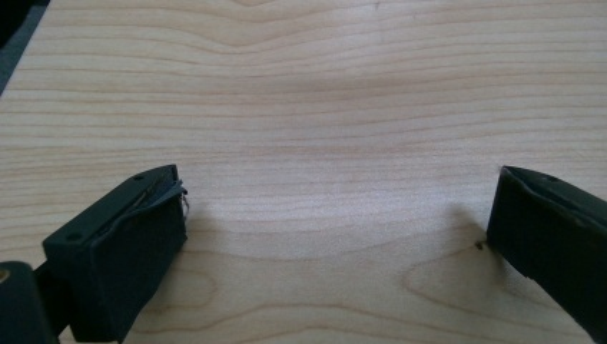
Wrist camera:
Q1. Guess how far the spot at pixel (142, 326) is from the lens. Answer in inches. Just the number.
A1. 3.3

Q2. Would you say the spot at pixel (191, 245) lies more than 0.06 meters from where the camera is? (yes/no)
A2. Yes.

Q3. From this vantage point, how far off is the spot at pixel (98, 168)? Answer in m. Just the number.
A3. 0.117

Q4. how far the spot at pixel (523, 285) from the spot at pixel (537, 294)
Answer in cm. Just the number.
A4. 0.8

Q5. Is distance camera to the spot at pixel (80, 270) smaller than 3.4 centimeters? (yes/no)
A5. No.

